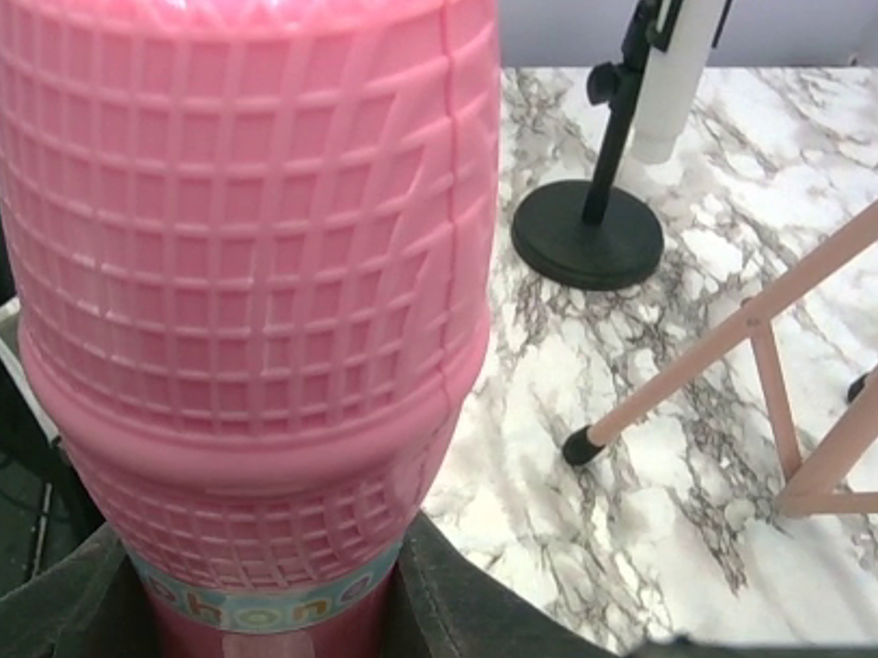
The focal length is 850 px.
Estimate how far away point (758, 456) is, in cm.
53.6
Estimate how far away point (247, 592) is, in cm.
9.3
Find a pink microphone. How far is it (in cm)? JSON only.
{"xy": [244, 67], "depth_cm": 5.5}
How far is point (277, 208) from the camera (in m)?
0.060
